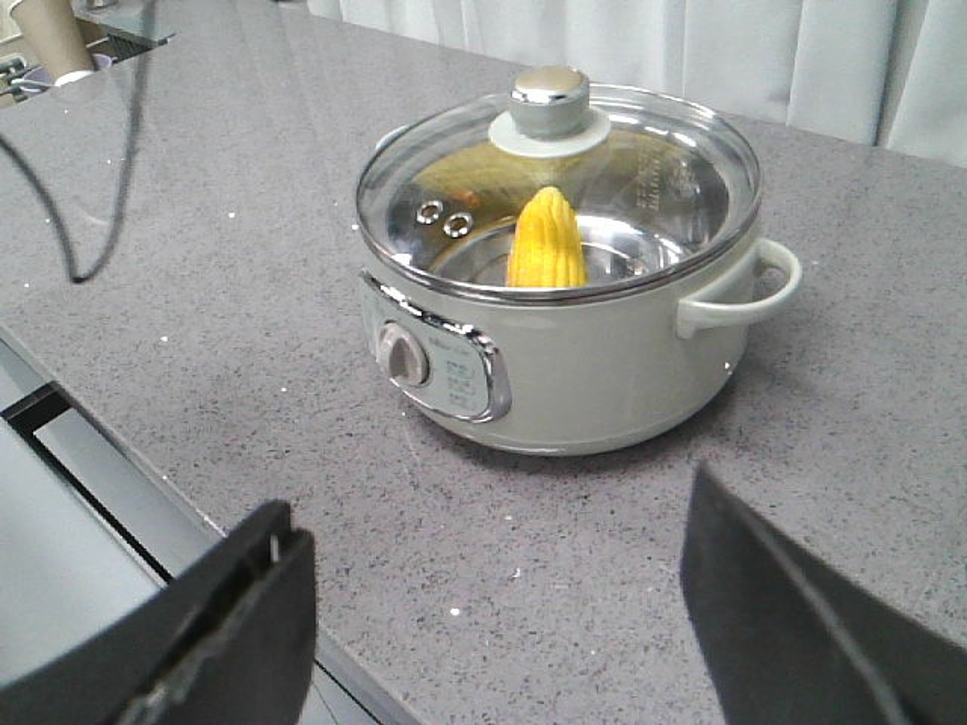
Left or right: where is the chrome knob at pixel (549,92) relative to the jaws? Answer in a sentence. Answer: Pretty sure it's right.
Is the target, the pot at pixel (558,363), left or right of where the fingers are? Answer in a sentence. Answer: Pretty sure it's right.
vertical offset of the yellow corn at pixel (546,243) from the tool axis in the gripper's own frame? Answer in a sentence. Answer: Move the gripper 1.3 inches down.
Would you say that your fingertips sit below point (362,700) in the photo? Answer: No.
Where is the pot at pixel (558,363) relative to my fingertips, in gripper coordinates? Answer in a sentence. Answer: You'd move 1.4 inches right, 2.8 inches down and 10.1 inches forward.
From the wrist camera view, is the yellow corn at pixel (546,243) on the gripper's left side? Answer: no
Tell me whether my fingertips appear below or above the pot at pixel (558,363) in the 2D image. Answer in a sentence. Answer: The fingertips appear below the pot at pixel (558,363) in the 2D image.
